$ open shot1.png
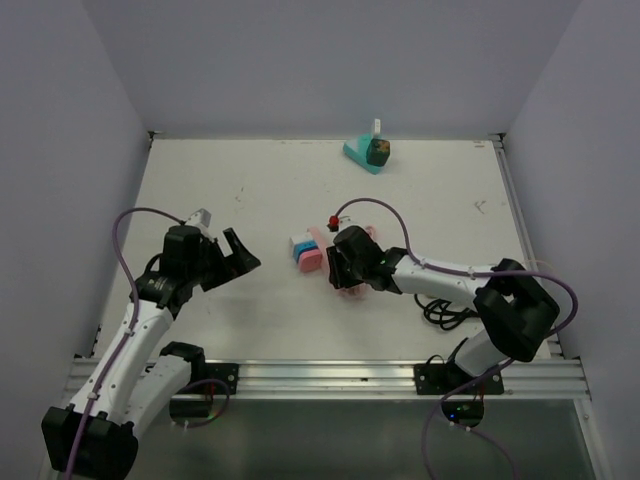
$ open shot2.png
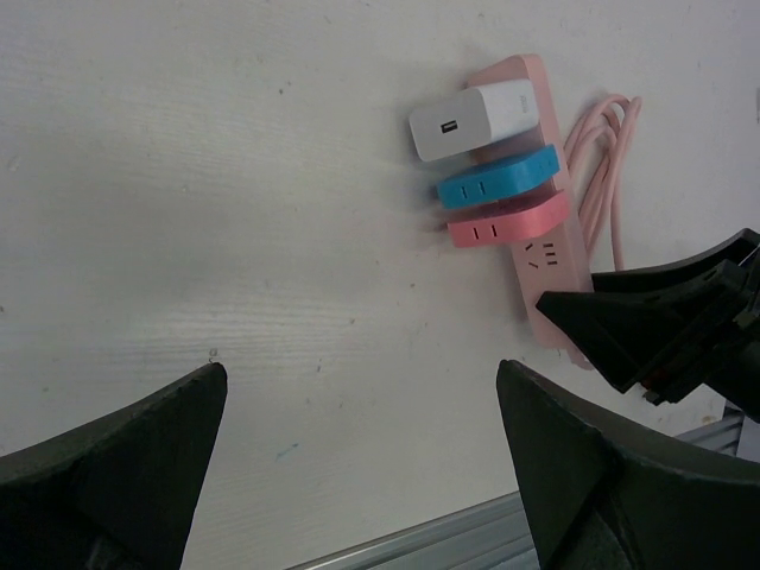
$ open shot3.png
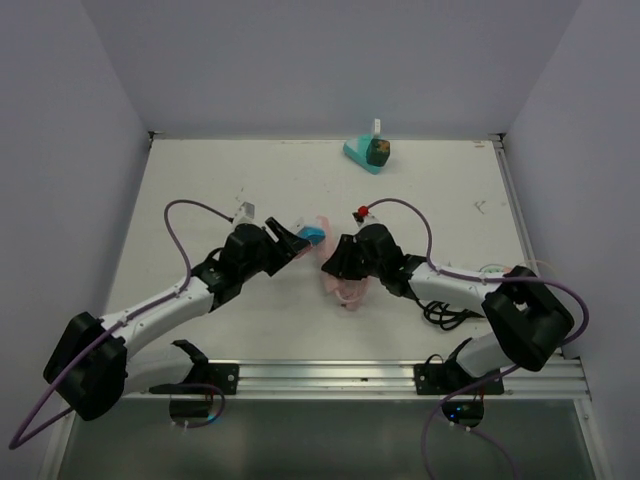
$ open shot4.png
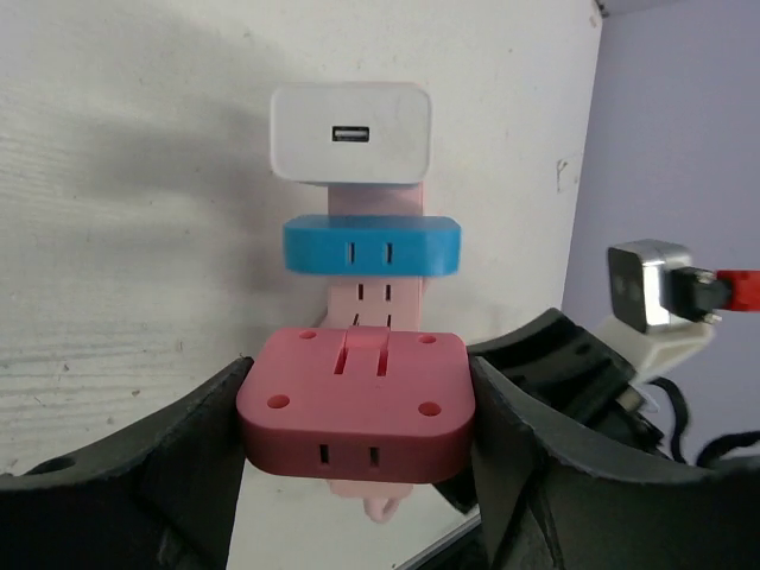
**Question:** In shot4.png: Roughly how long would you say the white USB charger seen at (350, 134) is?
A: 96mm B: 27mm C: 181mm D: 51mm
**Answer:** D

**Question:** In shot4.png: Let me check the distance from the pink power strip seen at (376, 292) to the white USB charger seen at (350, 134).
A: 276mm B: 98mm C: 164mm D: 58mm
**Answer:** D

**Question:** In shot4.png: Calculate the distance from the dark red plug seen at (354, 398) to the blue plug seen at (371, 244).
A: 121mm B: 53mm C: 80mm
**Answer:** B

